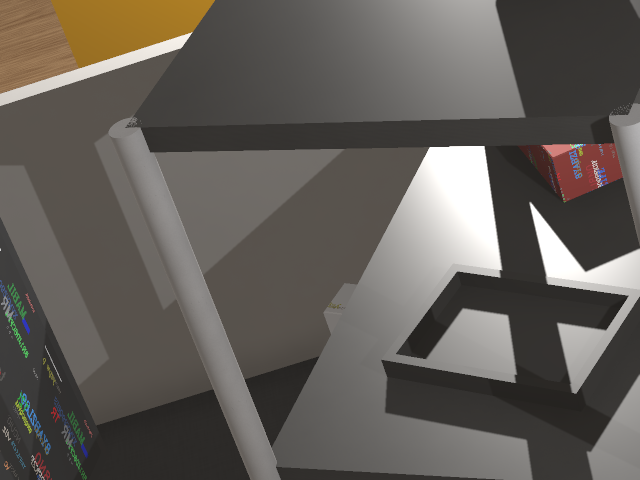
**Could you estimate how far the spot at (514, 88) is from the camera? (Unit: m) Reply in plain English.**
Looks like 1.09 metres.

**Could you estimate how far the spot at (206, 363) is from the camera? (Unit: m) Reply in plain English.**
Looks like 1.26 metres.

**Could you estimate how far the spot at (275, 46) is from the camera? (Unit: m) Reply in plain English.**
Looks like 1.20 metres.

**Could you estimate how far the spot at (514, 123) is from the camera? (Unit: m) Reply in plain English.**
Looks like 1.07 metres.

